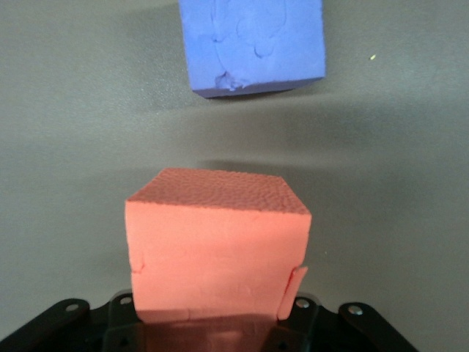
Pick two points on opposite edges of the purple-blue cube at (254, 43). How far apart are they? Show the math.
Physical span ≈ 6.1 cm
Endpoints: (185, 49), (323, 39)
Apparent span = √((323 - 185)² + (49 - 39)²) = 138 px
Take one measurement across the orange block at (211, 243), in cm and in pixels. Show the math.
Physical span ≈ 6.0 cm
Endpoints: (129, 247), (307, 240)
Apparent span = √((307 - 129)² + (247 - 240)²) = 178 px
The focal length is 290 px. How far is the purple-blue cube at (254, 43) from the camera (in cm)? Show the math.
Depth = focal length × physical span / apparent span = 290 × 6.1 / 138 = 12.8 cm
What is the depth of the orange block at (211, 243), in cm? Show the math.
Depth = focal length × physical span / apparent span = 290 × 6.0 / 178 = 9.8 cm
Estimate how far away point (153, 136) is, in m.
0.190
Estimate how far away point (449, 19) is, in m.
0.176
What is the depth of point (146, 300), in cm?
10.3
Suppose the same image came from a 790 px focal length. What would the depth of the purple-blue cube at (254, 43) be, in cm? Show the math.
Depth = focal length × physical span / apparent span = 790 × 6.1 / 138 = 34.9 cm
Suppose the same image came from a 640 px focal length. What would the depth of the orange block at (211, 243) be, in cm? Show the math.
Depth = focal length × physical span / apparent span = 640 × 6.0 / 178 = 21.6 cm
